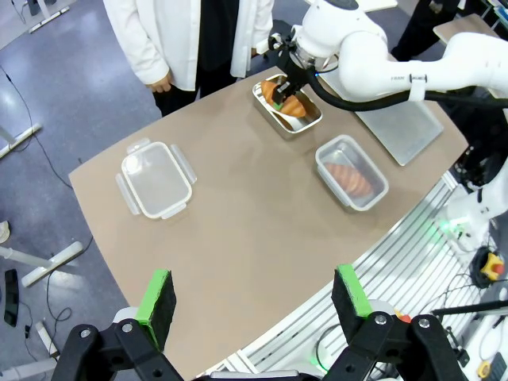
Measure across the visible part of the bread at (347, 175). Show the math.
True size ≈ 11.3 cm
Edge pixels: (336, 164), (365, 195)
Size in pixels = √((365 - 336)² + (195 - 164)²) = 42 px
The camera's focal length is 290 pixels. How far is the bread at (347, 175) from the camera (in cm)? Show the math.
Distance from the camera = focal length × true size / size in pixels = 290 × 11.3 / 42 = 78.0 cm
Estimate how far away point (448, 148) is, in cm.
84.0
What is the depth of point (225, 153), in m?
0.726
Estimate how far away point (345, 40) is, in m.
0.463
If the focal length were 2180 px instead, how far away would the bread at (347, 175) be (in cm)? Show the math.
Distance from the camera = focal length × true size / size in pixels = 2180 × 11.3 / 42 = 586.5 cm
